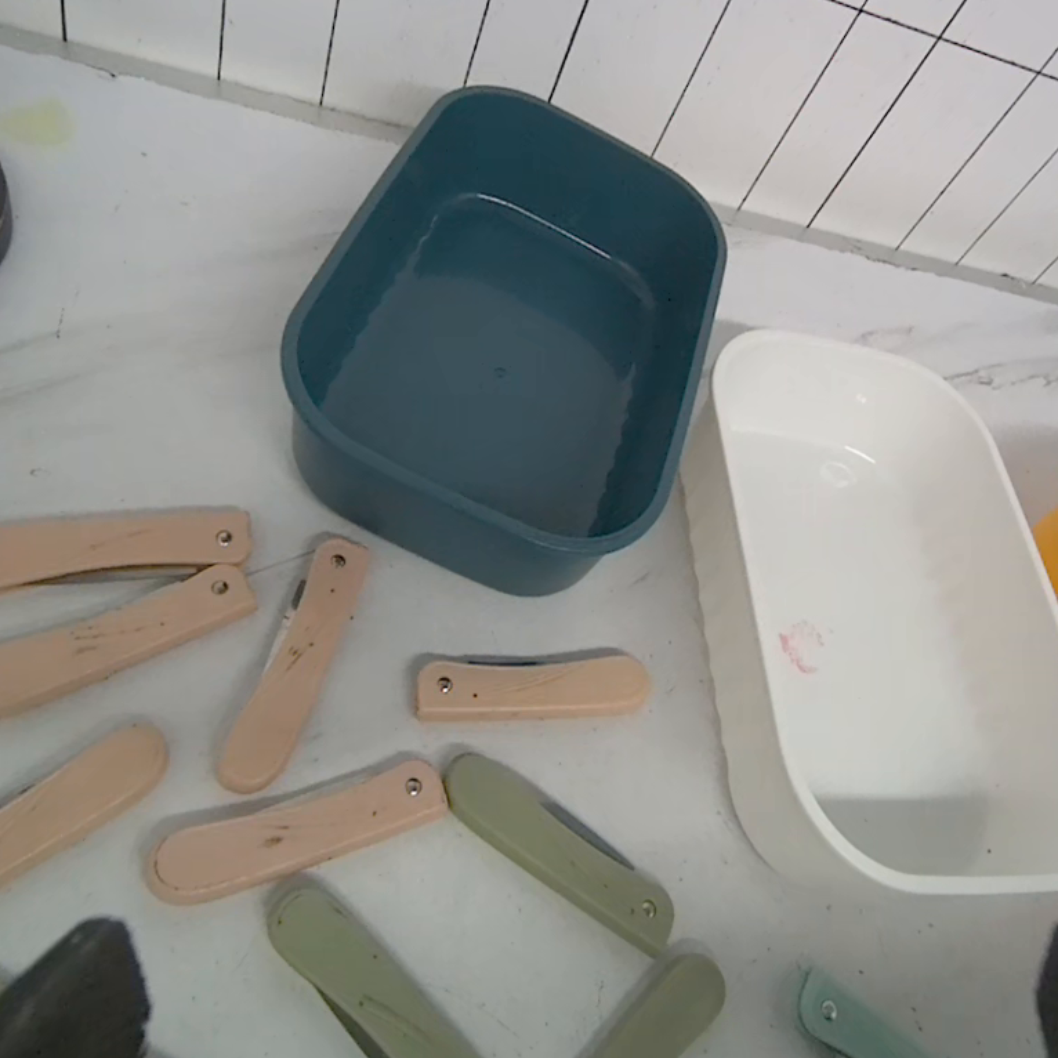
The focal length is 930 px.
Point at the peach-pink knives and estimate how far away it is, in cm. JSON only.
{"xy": [297, 680], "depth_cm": 34.1}
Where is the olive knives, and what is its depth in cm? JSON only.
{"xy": [387, 1011], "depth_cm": 29.6}
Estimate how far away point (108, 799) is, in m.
0.300
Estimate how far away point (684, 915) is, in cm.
35.6
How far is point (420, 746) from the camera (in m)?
0.351
